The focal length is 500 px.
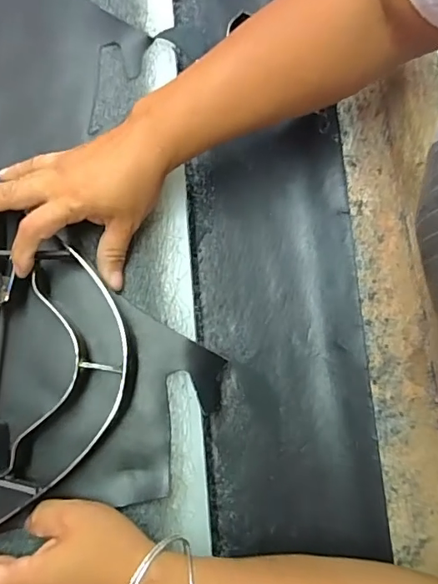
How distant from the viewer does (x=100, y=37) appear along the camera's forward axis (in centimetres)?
45.2

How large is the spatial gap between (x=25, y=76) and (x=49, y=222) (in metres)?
0.189

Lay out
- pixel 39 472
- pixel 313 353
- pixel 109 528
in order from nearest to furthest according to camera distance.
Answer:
1. pixel 109 528
2. pixel 39 472
3. pixel 313 353

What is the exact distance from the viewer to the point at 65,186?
0.371 m

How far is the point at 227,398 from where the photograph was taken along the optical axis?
433 millimetres

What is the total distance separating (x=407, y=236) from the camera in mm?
443

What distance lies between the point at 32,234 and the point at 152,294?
0.108m

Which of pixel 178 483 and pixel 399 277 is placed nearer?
pixel 178 483

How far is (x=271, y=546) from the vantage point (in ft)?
1.347

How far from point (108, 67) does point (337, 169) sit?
23.0cm

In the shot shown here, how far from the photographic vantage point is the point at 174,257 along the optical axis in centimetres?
42.0

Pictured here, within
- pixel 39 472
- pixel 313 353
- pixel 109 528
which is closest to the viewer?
pixel 109 528

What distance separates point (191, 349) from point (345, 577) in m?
0.186

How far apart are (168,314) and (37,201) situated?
0.447ft

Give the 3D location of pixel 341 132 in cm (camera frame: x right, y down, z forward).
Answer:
(11.4, -14.9, 46.3)

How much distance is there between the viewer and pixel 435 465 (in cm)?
41.0

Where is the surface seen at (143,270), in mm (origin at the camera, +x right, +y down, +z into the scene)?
(-64, -18, 419)

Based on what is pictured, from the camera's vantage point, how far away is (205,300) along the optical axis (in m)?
0.449

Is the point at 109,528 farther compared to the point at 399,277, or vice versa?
the point at 399,277

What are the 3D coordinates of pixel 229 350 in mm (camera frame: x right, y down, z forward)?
(8, 51, 441)

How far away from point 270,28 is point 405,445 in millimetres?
335

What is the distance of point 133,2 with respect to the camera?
461mm

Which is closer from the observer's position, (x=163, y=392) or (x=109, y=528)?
(x=109, y=528)
